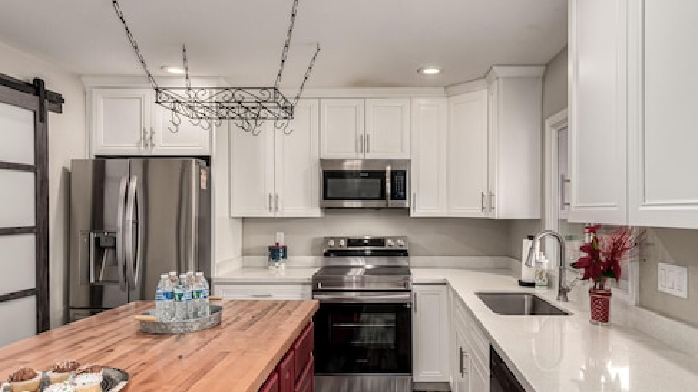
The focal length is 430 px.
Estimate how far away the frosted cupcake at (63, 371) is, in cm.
121.7
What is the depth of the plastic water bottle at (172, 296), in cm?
181.9
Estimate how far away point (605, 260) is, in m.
1.88
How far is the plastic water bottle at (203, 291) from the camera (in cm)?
190.1
